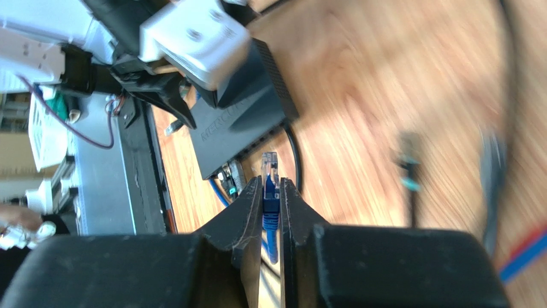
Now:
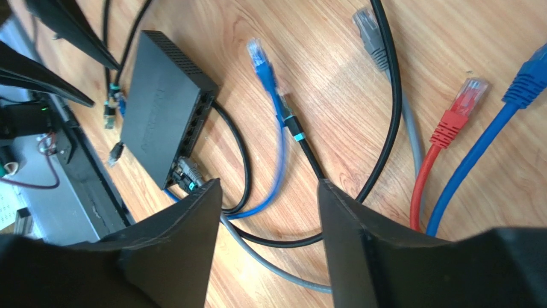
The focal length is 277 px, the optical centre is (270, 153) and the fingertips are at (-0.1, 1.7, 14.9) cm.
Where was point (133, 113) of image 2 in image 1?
[207, 103]
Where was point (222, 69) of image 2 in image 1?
[308, 94]
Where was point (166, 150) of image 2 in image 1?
[224, 150]
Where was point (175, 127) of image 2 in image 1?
[242, 136]
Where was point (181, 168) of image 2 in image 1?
[230, 170]
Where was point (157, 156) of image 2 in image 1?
[213, 150]
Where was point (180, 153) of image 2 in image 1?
[235, 157]
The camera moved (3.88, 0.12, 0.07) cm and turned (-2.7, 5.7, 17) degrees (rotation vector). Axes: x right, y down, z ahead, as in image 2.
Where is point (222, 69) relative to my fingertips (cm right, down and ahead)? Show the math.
In image 1: (308, 94)
Lens distortion: small
Corrected for the turn = (308, 94) rotated by (2.7, -5.7, -17) degrees = (260, 76)
Parallax in x = 260 - 222 = 38 px
Pixels from centre = 260 - 270 = -10 px
Depth = (focal length × move right - pixels from centre × move ahead) / parallax = (277 × 3.88 - (-10) × 0.07) / 38 = (1074.76 - (-0.7)) / 38 = 1075.46 / 38 = 28.3 cm
Right of the camera = (x - centre x) × depth / focal length = (222 - 270) × 28.3 / 277 = -4.9 cm
Down from the camera = (y - centre y) × depth / focal length = (69 - 153) × 28.3 / 277 = -8.6 cm
Offset = (right, down, depth) - fingertips = (-4.9, -8.6, 28.3) - (-0.1, 1.7, 14.9) = (-4.8, -10.3, 13.4) cm
Between the fingers? no
